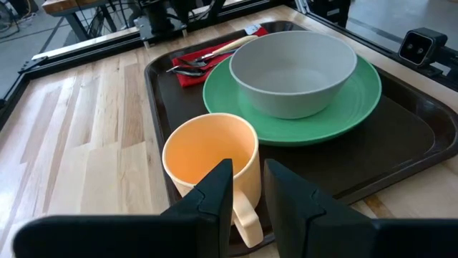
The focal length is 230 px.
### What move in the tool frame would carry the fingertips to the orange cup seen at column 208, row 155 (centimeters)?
The fingertips will meet the orange cup seen at column 208, row 155 after a gripper-frame move of 3.6 cm to the left, 5.9 cm down and 14.1 cm forward.

